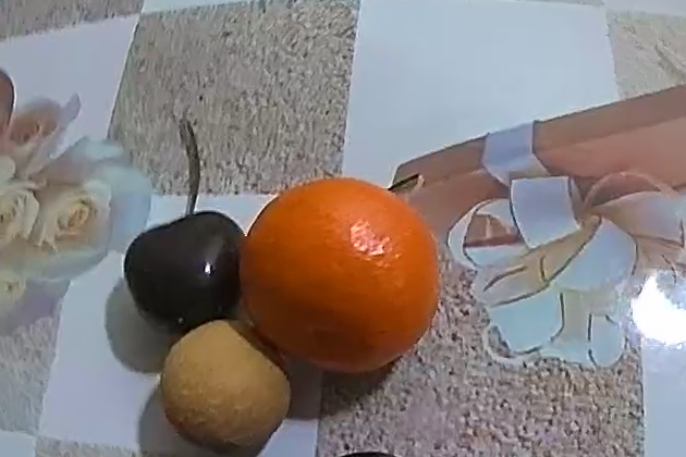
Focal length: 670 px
Which side should I shove the tan longan from, right or left, so it slides out of the frame across the closer side edge?
[1] right
[2] left
=> 1
If you cropped rows off the bottom of the photo one at a time, which of the stemmed cherry seen at 183,270 or the tan longan would disappear first?
[1] the tan longan
[2] the stemmed cherry
=> 1
If the image is revealed gradually from the bottom up, which of the stemmed cherry seen at 183,270 or the tan longan appears last?
[1] the tan longan
[2] the stemmed cherry
=> 2
